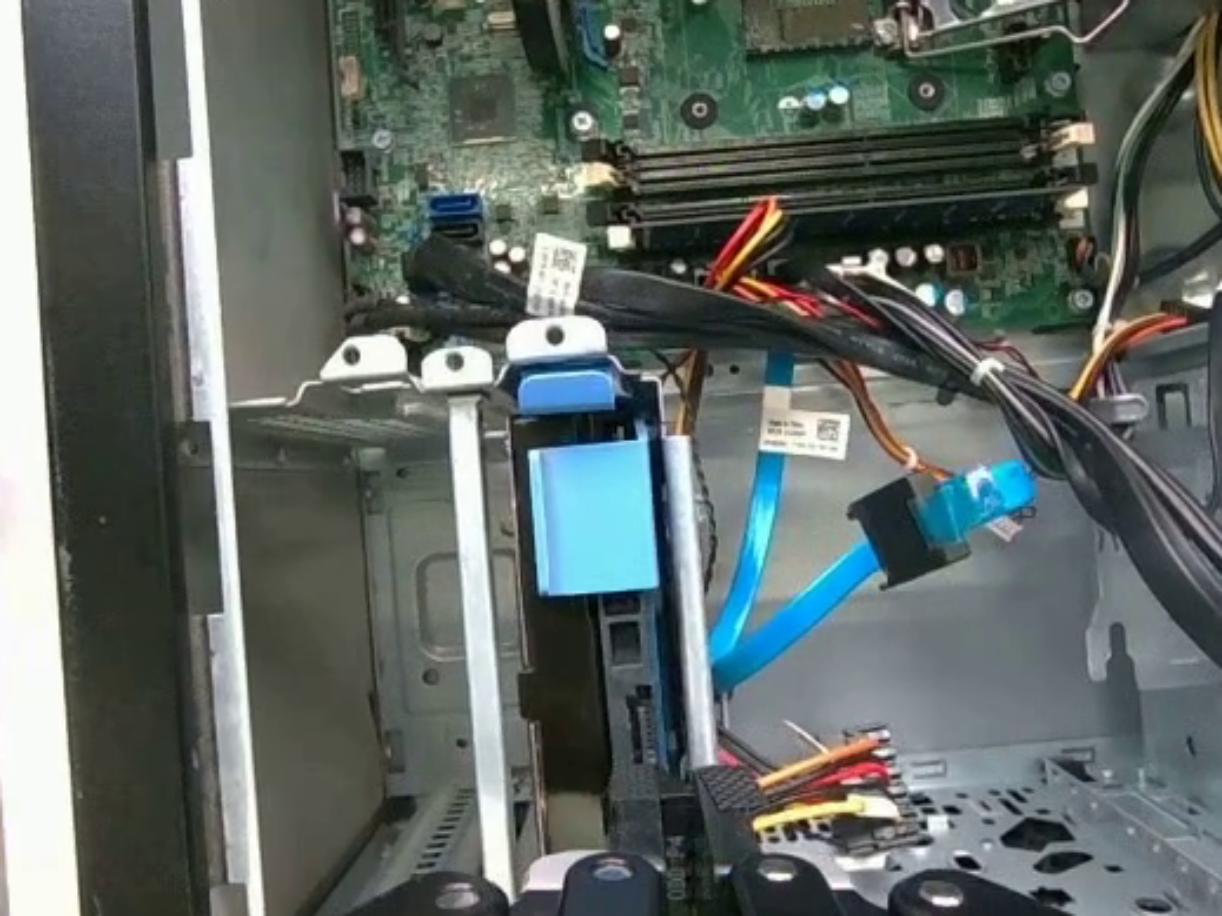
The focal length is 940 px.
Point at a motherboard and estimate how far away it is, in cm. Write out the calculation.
Location: (606, 62)
Edge pixels: (337, 102), (1077, 102)
Size in the image = 1077 − 337 = 740 px
Real size ≈ 24.4 cm
Distance from the camera = focal length × real size / size in the image = 940 × 24.4 / 740 = 31.0 cm
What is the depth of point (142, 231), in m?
0.150
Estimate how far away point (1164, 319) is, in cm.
27.4
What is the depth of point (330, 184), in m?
0.299
